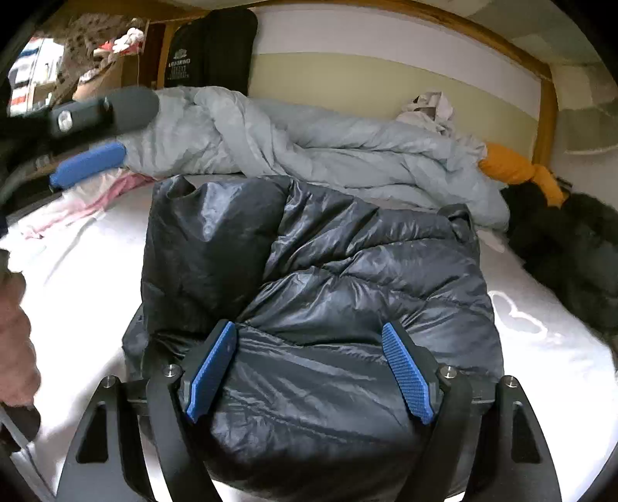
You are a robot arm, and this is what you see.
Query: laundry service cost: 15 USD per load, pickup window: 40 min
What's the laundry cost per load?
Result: 15 USD
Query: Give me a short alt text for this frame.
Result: Gripper at a puffy black item on a bed
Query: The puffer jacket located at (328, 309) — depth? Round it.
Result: Roughly 0.12 m.
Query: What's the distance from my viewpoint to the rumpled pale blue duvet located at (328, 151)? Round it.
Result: Roughly 0.64 m.
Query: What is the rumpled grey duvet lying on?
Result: The grey duvet is lying on the bed with the white sheet.
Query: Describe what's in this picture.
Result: A gripper with blue pads is at a black quilted, puffy item on a white-covered bed, with a rumpled grey duvet and other fabric items behind it.
